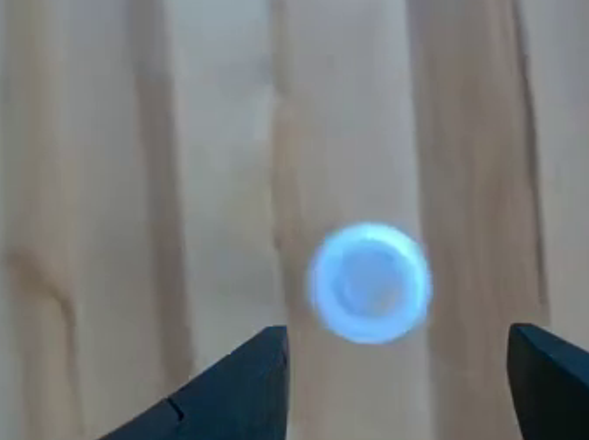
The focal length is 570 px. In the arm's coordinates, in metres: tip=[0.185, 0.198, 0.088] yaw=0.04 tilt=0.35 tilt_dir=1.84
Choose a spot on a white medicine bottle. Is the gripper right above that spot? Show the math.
White medicine bottle: at (369, 285)
Spot straight below the gripper: (406, 297)
Error right in the picture ≈ -0.013 m
Error up in the picture ≈ 0.005 m
Picture right, in the arm's axes = (cos(yaw), sin(yaw)) = (cos(0.04), sin(0.04)) = (0.999, 0.040)
Picture up, in the arm's axes = (-sin(yaw), cos(yaw)) = (-0.040, 0.999)
Move = error right * picture right + error up * picture up = -0.013 * (0.999, 0.040) + 0.005 * (-0.040, 0.999) = (-0.013, 0.004) m
New position = tip + move = (0.185, 0.198) + (-0.013, 0.004) = (0.172, 0.202) m
Distance to move = sqrt((-0.013)^2 + 0.004^2) = 0.014 m
Lined up (within 0.02 m)? 0.014 < 0.02, so yes
